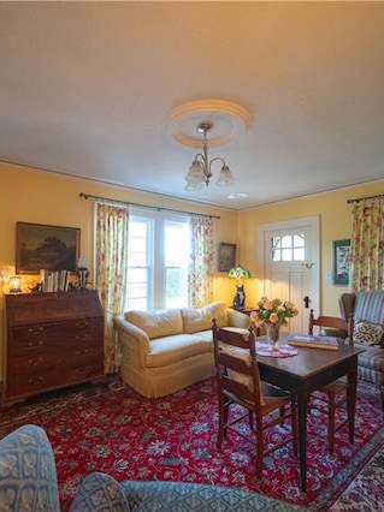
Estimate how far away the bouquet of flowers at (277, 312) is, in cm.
222.9
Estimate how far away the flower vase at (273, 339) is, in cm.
223.4
